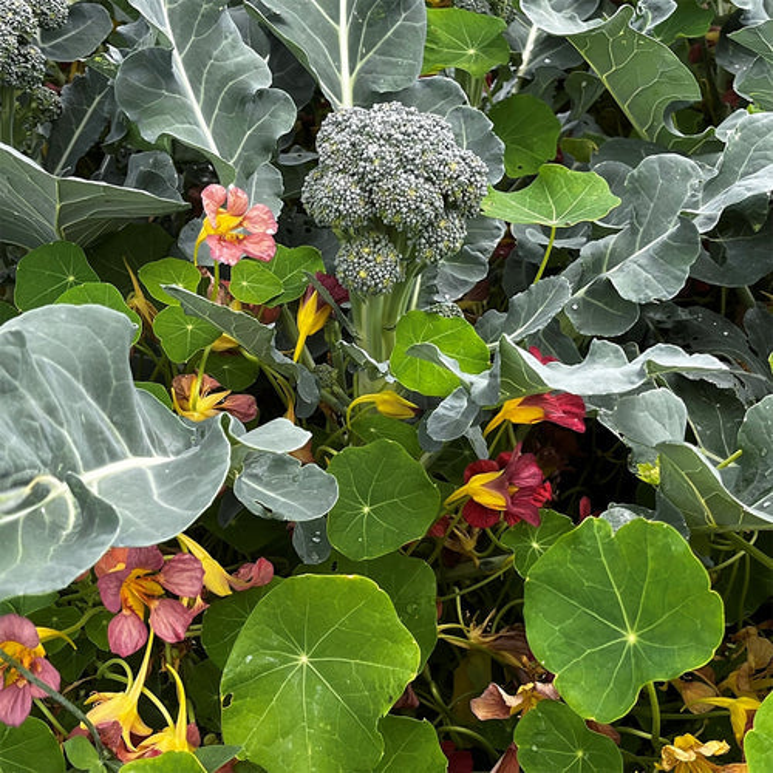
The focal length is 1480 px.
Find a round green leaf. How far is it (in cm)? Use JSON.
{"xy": [619, 612], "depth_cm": 71.3}
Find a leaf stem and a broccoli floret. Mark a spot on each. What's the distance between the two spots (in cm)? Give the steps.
Leaf stem: at (654, 715), depth ~ 73.0 cm
Broccoli floret: at (391, 190), depth ~ 78.0 cm
Offset in the image plane ~ 29.6 cm
Depth offset = 78.0 - 73.0 = 5.0 cm
Total distance = sqrt(offset in the image plane**2 + depth offset**2) = sqrt(29.6**2 + 5.0**2) = 30.0 cm
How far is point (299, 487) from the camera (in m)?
0.721
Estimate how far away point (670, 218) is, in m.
0.837
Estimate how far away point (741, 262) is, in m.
0.898
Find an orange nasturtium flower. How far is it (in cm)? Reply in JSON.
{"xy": [122, 705], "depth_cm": 70.6}
